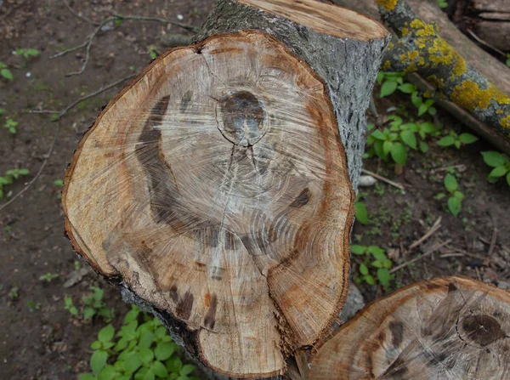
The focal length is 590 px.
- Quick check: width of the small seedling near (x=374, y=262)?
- Approx. 57mm
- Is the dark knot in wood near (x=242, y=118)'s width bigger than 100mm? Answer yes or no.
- No
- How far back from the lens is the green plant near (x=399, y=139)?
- Approx. 957mm
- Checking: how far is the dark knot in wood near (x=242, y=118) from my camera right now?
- Approx. 558mm
